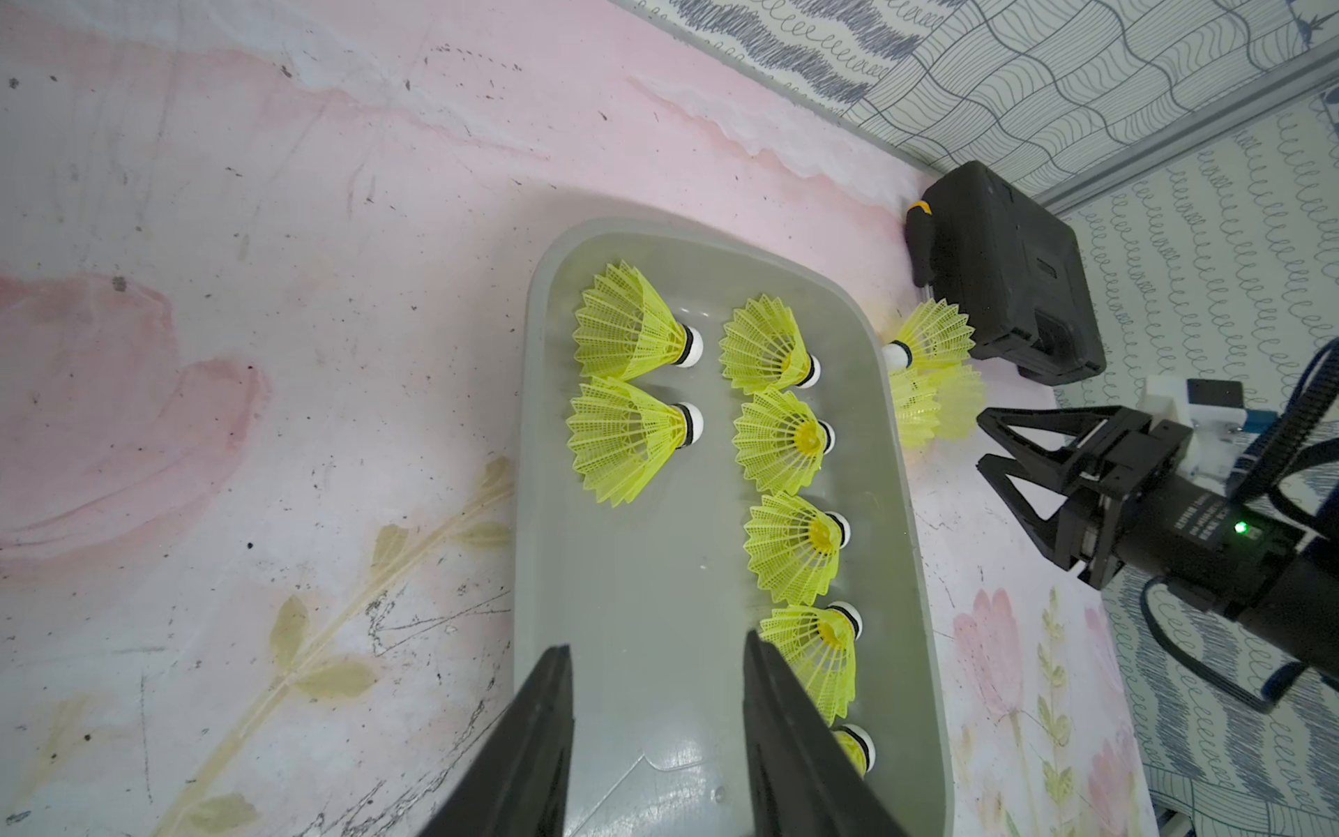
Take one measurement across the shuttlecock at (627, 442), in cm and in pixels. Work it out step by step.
True span ≈ 5.7 cm
Endpoints: (609, 499), (644, 393)
Apparent span = √((644 − 609)² + (499 − 393)²) = 112 px
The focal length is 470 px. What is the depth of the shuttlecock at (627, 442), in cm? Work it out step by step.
Depth = focal length × true span ÷ apparent span = 470 × 5.7 ÷ 112 = 23.9 cm
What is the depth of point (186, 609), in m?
0.18
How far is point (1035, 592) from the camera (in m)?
0.48
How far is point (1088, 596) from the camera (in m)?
0.54
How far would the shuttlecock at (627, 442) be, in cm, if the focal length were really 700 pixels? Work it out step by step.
Depth = focal length × true span ÷ apparent span = 700 × 5.7 ÷ 112 = 35.6 cm
